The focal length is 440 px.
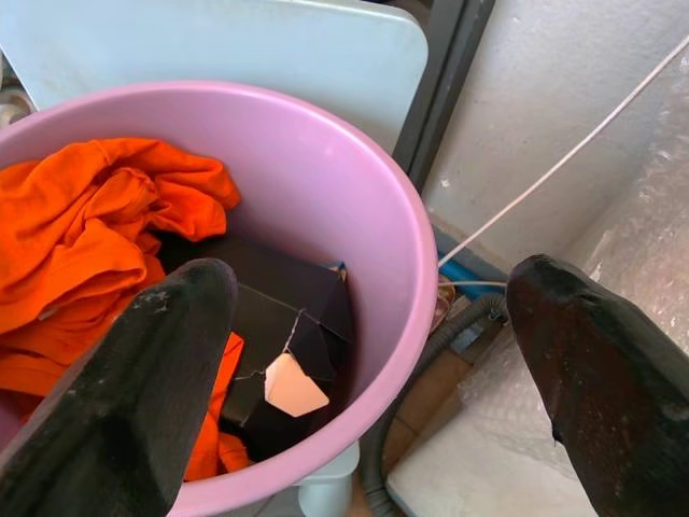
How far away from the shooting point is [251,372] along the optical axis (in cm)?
31.9

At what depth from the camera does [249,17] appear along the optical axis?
357 mm

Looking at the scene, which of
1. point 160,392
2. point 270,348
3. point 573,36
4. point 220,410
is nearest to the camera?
point 160,392

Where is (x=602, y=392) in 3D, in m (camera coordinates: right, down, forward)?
(0.041, 0.022, 0.068)

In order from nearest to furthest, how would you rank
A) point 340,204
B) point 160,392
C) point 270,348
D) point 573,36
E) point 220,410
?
point 160,392, point 220,410, point 270,348, point 340,204, point 573,36

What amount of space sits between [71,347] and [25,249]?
7.1 cm

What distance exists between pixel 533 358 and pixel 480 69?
0.759 m

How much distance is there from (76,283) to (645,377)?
30.7cm

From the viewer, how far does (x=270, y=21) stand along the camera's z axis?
360mm

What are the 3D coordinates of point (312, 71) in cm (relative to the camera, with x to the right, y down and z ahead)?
(-2.9, -16.9, 39.2)

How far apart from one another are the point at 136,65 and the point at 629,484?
0.430 m

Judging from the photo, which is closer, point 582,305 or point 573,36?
point 582,305

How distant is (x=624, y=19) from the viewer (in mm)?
580

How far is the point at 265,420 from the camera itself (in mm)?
301

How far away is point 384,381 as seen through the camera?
0.230 metres

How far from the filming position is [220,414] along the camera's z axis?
291 mm

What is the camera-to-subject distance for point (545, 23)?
63.9cm

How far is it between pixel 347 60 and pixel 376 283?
0.201 meters

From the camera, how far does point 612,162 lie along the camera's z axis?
69.3cm

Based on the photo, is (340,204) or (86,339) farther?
(340,204)

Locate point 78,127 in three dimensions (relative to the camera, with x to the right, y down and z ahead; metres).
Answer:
(-0.200, -0.098, 0.324)

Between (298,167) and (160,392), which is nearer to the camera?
(160,392)

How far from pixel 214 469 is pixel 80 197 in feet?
0.696
